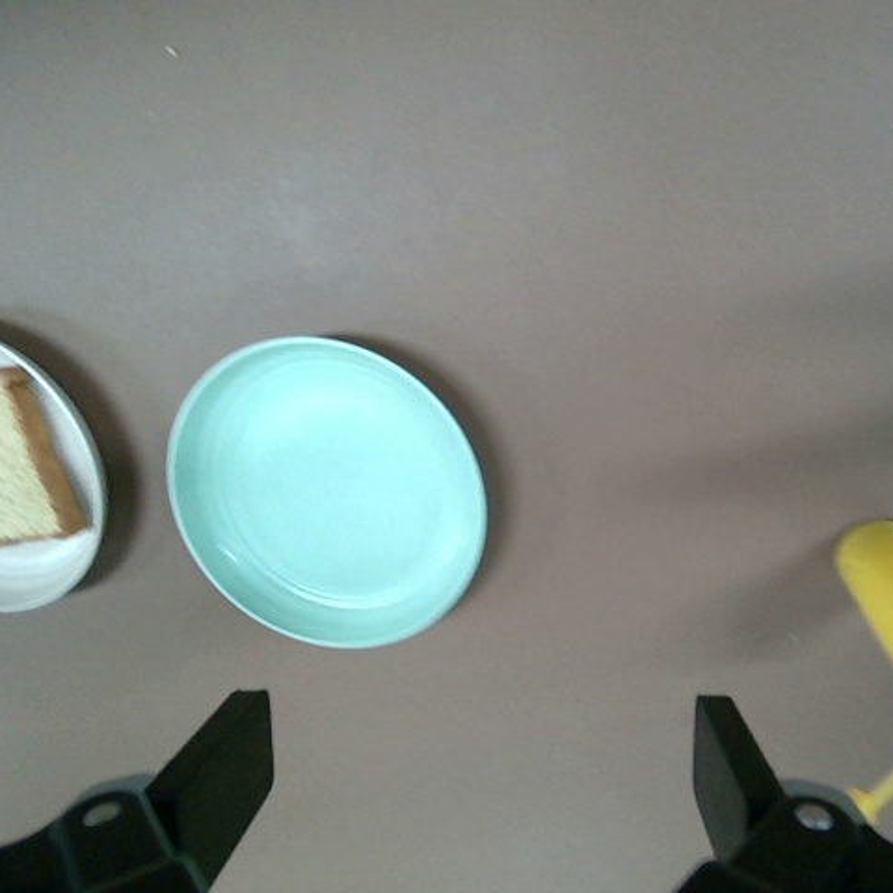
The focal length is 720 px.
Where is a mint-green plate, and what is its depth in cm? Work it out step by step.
Location: (328, 493)
Edge pixels: (206, 373), (445, 611)
Size in the image = √((445 − 206)² + (611 − 373)²) = 337 px
Actual size ≈ 20.0 cm
Distance from the camera = focal length × actual size / size in the image = 720 × 20.0 / 337 = 42.7 cm
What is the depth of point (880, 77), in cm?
35.2
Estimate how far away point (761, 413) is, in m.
0.41
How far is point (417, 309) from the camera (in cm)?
41.8
